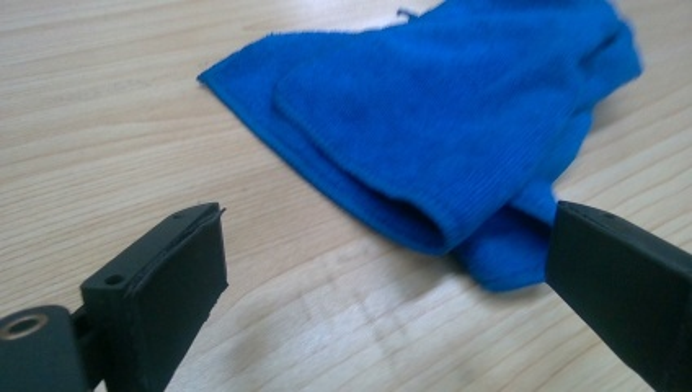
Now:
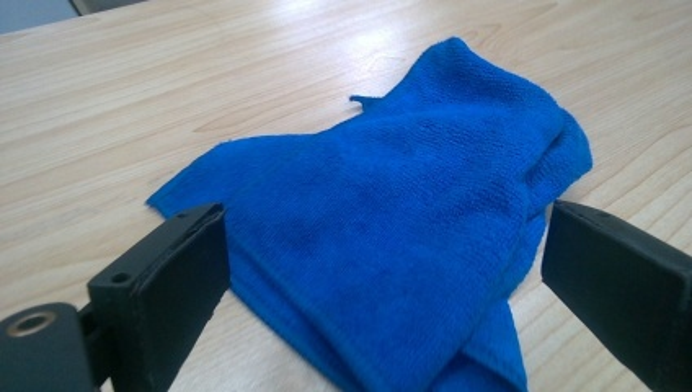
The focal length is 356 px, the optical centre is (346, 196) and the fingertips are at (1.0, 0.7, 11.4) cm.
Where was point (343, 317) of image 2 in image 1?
[394, 176]
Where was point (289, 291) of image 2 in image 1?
[338, 158]
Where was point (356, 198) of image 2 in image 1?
[409, 80]
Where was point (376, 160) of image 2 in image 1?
[428, 51]
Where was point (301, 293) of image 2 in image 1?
[350, 160]
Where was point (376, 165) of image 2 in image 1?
[429, 55]
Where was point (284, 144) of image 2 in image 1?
[334, 38]
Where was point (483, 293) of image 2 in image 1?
[537, 150]
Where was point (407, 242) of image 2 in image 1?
[456, 121]
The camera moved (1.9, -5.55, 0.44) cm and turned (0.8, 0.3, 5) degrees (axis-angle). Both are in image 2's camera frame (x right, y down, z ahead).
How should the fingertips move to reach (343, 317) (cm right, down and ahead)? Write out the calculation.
In image 1: (394, 176)
Lens distortion: small
Corrected for the turn = (394, 176) rotated by (-0.8, -0.3, -5) degrees = (390, 177)
Shift in y = 177 − 317 = -140 px
Pixels from centre = 177 − 196 = -19 px
Depth = (focal length × move down − pixels from centre × move ahead) / shift = (356 × (-5.55) − (-19) × 0.44) / (-140) = (-1975.8 − (-8.36)) / (-140) = -1967.44 / (-140) = 14.1 cm
Right of the camera = (x − centre x) × depth / focal length = (343 − 346) × 14.1 / 356 = -0.1 cm
Down from the camera = (y − centre y) × depth / focal length = (317 − 196) × 14.1 / 356 = 4.8 cm
Offset = (right, down, depth) − fingertips = (-0.1, 4.8, 14.1) − (1.0, 0.7, 11.4) = (-1.1, 4.1, 2.7) cm
Between the fingers? no
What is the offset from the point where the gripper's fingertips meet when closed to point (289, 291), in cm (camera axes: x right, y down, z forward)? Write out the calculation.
In image 1: (338, 158)
Lens distortion: small
Corrected for the turn = (338, 158) rotated by (-0.8, -0.3, -5) degrees = (333, 164)
Shift in y = 164 − 291 = -127 px
Pixels from centre = 164 − 196 = -32 px
Depth = (focal length × move down − pixels from centre × move ahead) / shift = (356 × (-5.55) − (-32) × 0.44) / (-127) = (-1975.8 − (-14.08)) / (-127) = -1961.72 / (-127) = 15.4 cm
Right of the camera = (x − centre x) × depth / focal length = (289 − 346) × 15.4 / 356 = -2.5 cm
Down from the camera = (y − centre y) × depth / focal length = (291 − 196) × 15.4 / 356 = 4.1 cm
Offset = (right, down, depth) − fingertips = (-2.5, 4.1, 15.4) − (1.0, 0.7, 11.4) = (-3.5, 3.4, 4.0) cm
Between the fingers? no
